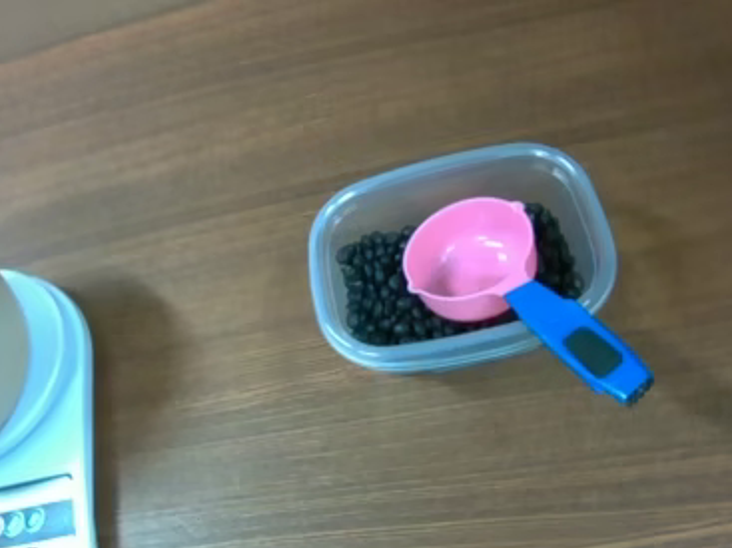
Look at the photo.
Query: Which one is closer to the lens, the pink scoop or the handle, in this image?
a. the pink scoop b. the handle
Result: b. the handle
